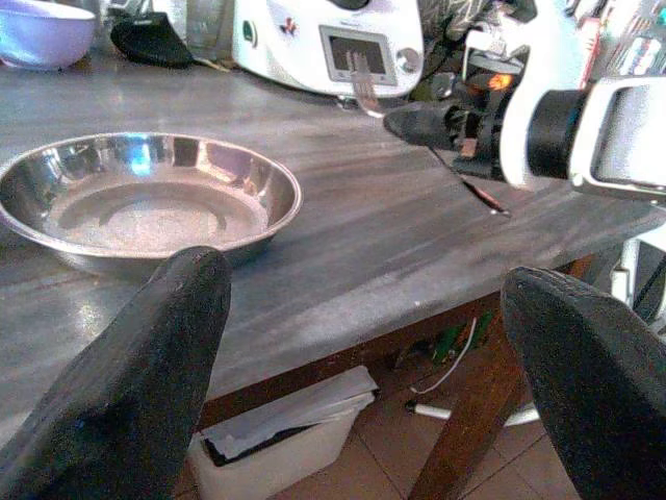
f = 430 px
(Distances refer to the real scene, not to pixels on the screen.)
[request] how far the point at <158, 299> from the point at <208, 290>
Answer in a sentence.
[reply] It comes to 1.4 cm.
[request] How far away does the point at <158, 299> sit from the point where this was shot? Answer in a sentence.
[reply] I'd say 7.3 cm.
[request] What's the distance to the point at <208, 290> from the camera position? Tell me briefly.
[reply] 8.6 cm or so.
